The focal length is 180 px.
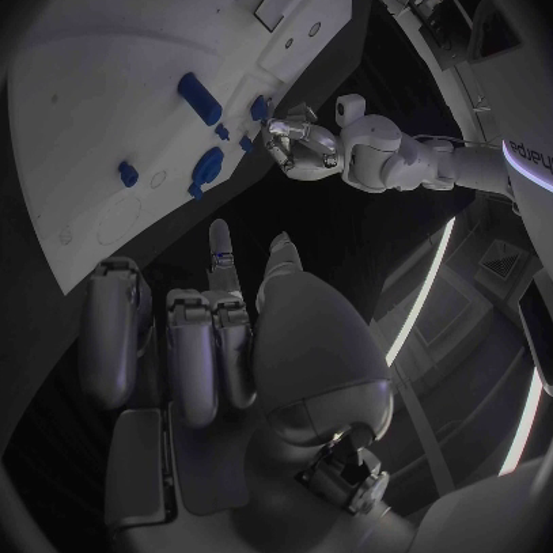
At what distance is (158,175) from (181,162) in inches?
1.45

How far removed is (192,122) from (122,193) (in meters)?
0.10

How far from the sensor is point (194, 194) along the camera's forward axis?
0.902 feet

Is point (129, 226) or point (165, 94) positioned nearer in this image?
point (165, 94)

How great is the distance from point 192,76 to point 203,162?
14.5 centimetres

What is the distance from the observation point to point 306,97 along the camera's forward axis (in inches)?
15.51

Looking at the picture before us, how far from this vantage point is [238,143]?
0.30 meters

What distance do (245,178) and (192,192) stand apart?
331 millimetres

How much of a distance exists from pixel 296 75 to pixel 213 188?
26.2 centimetres

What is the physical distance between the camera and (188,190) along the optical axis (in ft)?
0.91

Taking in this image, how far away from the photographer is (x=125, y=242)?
199mm

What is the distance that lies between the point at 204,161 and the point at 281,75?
15.7cm

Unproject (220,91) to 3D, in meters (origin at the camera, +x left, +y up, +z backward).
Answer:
(0.058, 0.164, -0.155)

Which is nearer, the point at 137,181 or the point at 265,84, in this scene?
the point at 137,181

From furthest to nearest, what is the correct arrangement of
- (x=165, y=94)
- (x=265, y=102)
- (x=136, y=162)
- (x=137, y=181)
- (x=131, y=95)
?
(x=265, y=102)
(x=137, y=181)
(x=136, y=162)
(x=165, y=94)
(x=131, y=95)

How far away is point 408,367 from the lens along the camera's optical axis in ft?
6.75

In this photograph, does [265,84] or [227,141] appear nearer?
[265,84]

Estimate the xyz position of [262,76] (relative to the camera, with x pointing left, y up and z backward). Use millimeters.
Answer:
(14, 211, -185)

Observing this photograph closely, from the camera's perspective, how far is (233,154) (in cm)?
32.5

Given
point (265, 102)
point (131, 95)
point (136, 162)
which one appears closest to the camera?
point (131, 95)

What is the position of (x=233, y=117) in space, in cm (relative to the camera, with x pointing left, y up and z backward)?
(5.9, 18.4, -21.9)

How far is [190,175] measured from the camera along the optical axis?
246 millimetres

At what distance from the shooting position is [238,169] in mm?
431
